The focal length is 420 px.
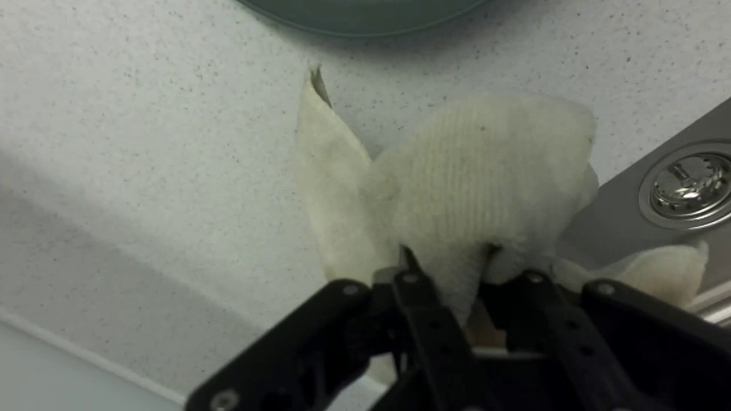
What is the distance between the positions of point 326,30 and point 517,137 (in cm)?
14.5

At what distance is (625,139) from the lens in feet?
0.913

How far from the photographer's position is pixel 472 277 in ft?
0.448

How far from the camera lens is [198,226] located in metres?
0.378

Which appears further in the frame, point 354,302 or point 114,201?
point 114,201

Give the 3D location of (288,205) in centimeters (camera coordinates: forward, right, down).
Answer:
(34.9, -6.6, -0.1)

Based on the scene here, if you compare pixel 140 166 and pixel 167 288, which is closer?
pixel 140 166

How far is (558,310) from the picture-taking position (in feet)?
0.335

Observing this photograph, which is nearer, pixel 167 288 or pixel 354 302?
pixel 354 302

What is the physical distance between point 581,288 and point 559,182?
1.35 inches

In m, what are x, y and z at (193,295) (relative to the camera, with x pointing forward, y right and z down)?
(0.424, -0.176, 0.090)

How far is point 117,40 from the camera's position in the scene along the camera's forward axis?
28.7 centimetres

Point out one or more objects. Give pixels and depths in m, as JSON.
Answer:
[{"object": "drain", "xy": [691, 185], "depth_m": 0.480}, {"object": "sink", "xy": [611, 208], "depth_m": 0.496}]

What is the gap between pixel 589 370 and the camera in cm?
8.1

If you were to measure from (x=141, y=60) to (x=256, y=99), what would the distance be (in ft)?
0.275

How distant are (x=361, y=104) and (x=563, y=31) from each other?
13.1 centimetres

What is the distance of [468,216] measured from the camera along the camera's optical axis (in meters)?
0.135

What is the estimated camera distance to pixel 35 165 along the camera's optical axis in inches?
14.31
